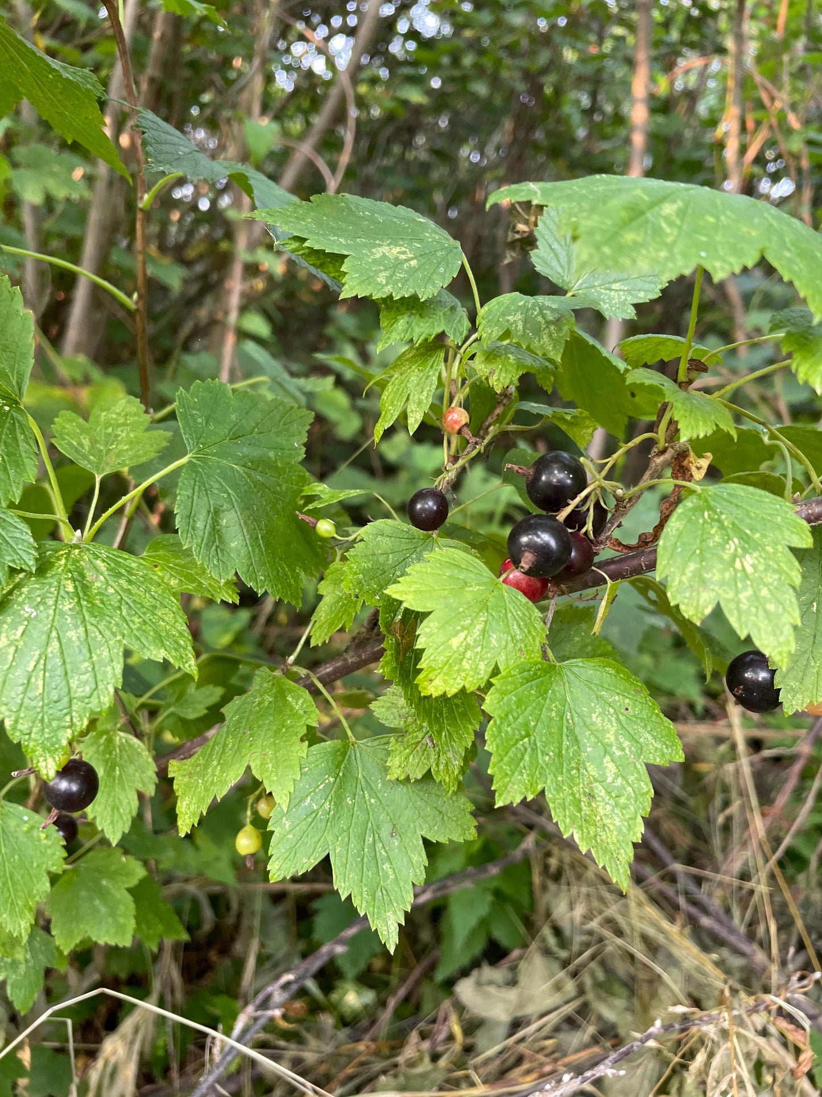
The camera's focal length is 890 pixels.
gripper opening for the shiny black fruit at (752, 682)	0.9 cm
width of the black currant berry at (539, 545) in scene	1.0 cm
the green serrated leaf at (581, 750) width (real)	3.3 cm
